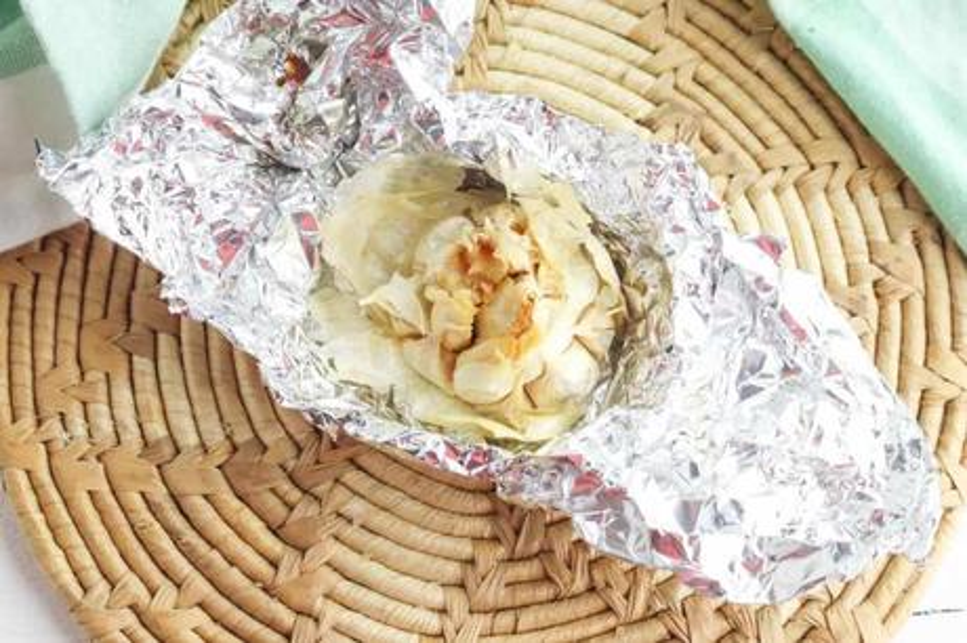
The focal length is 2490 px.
the golden browned garlic z distance from camera: 19 inches
the surface at <825, 450> camera depth: 19 inches
the surface at <749, 549> depth from viewpoint: 19 inches
measured depth of the surface at <812, 389>: 19 inches
measured depth of the surface at <478, 303>: 19 inches
